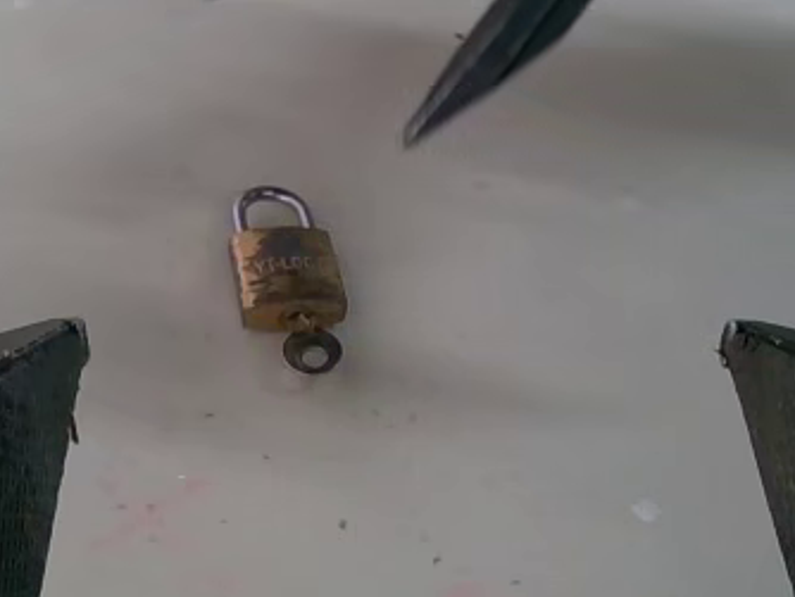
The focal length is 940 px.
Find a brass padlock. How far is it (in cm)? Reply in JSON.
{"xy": [284, 265], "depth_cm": 20.0}
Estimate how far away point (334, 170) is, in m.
0.227
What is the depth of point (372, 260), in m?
0.207
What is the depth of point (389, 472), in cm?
17.3
